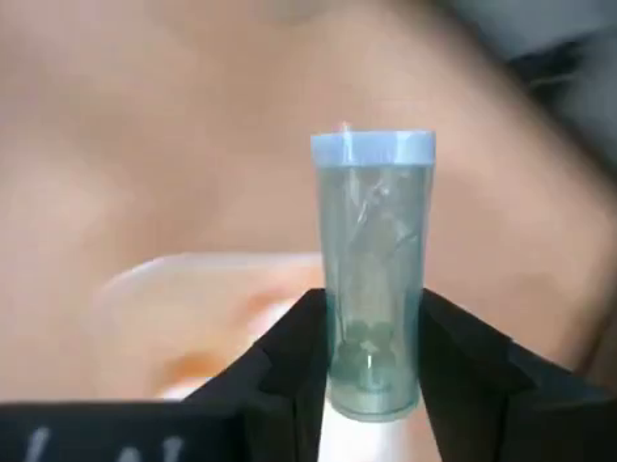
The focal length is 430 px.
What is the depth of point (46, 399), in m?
0.246
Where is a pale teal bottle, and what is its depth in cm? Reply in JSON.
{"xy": [373, 164], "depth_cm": 8.1}
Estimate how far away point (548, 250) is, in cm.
37.1
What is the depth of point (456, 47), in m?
0.340
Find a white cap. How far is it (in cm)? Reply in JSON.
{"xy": [350, 148], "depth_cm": 8.2}
